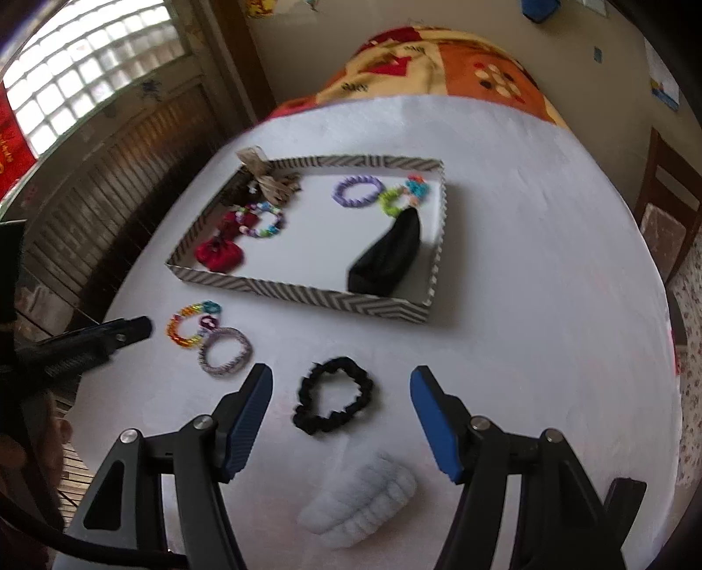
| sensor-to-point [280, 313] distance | 271 mm |
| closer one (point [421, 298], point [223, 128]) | Point [421, 298] |
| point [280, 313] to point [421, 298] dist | 141 mm |
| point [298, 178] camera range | 394 mm |
